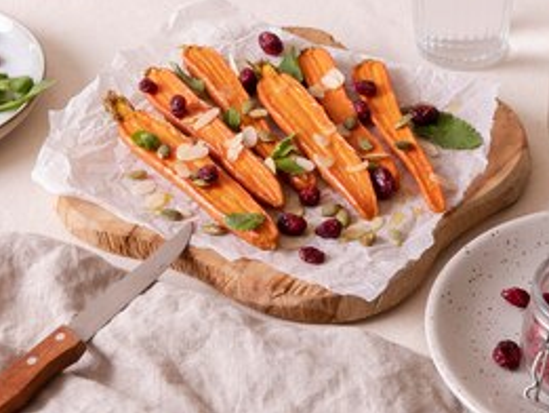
### Which is the more distant of the white parchment paper and the small knife with wooden handle at [47, 359]?
A) the white parchment paper
B) the small knife with wooden handle
A) the white parchment paper

### Distance from the white parchment paper at [236, 38] to the roasted sweet potato slice at [179, 171]?
A) 0.10 m
B) 0.15 m
B) 0.15 m

### How far does the camera sit from point [165, 232]?
A) 1.39 m
B) 2.76 m
A) 1.39 m

### For this image, determine the depth of the roasted sweet potato slice at [179, 171].
A) 0.75 m
B) 5.24 m
C) 1.43 m
D) 2.74 m
C) 1.43 m

### How far are the small knife with wooden handle at [47, 359] and point [165, 232] from each other?
A) 0.10 m
B) 0.07 m
C) 0.14 m
C) 0.14 m

### Estimate the camera's range to point [114, 104].
A) 1.48 m
B) 0.83 m
A) 1.48 m

### What is the depth value of point [57, 79]?
A) 0.20 m
B) 0.39 m
C) 0.78 m
D) 1.55 m
D) 1.55 m

### Please give distance of point [114, 104] from point [57, 79].
A) 0.12 m
B) 0.08 m
B) 0.08 m

